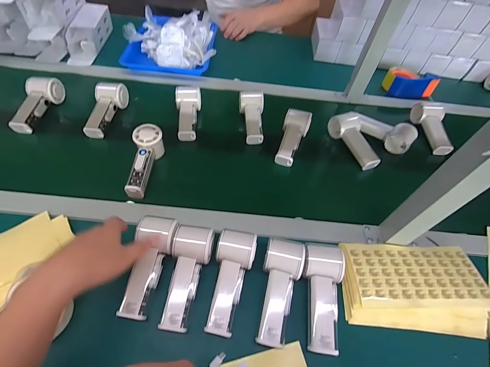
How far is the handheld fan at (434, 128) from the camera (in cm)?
65.6
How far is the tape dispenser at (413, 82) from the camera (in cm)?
78.0
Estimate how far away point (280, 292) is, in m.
0.366
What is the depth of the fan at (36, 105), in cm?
60.2
